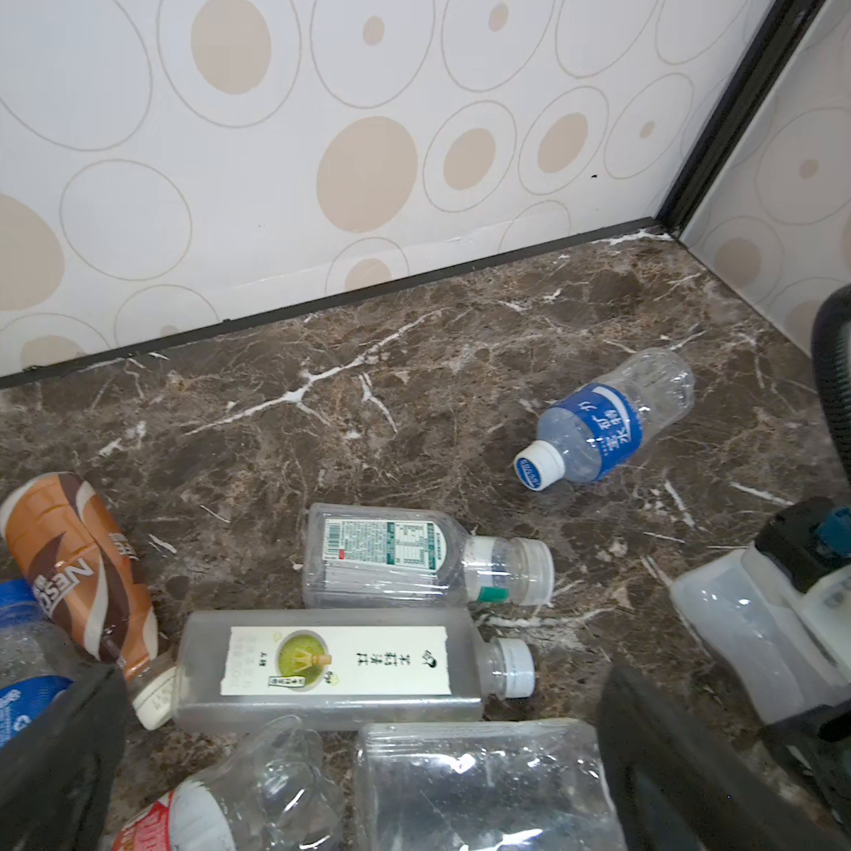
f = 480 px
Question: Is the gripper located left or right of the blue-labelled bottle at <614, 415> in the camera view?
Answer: left

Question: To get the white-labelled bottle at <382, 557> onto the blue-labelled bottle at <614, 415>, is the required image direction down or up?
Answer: up

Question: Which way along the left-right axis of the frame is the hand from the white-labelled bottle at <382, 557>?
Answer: left

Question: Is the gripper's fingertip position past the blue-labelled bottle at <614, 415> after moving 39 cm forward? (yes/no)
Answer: yes

